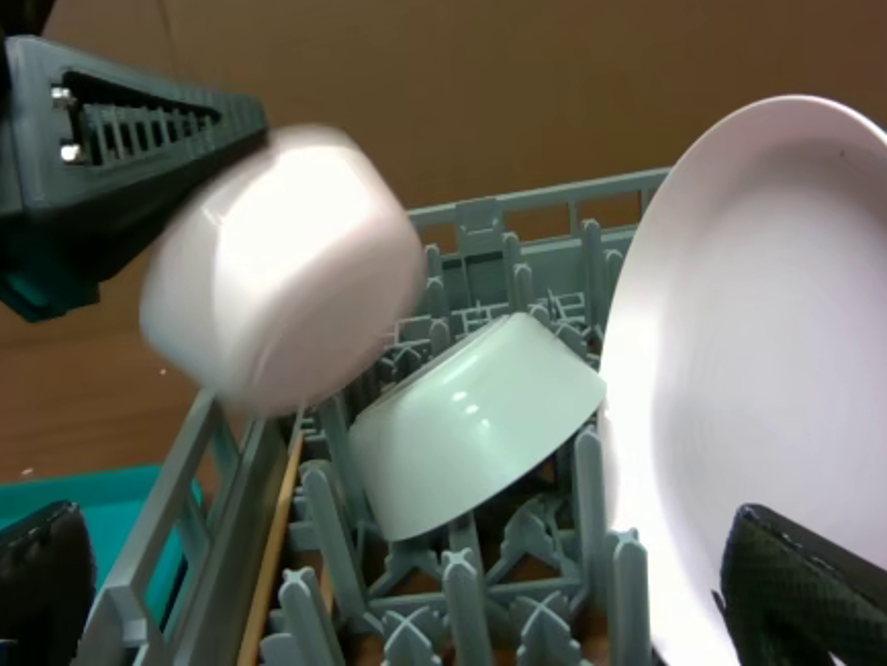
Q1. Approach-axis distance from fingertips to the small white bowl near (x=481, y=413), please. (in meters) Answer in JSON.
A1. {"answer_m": 0.128}

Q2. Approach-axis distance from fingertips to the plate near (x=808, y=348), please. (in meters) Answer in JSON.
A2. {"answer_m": 0.114}

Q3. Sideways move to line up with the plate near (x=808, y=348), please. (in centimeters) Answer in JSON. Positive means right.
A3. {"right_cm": 12.8}

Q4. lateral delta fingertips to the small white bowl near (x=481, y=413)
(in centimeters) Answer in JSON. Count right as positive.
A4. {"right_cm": 2.7}

